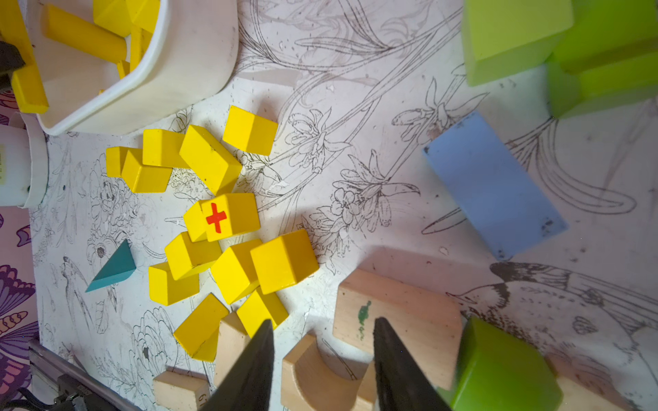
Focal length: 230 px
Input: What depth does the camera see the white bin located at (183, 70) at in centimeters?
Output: Looks like 16.2 centimeters.
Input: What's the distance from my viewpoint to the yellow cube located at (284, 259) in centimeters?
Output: Somewhere near 14.3 centimeters.
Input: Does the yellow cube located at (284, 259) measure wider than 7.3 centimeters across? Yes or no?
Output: No.
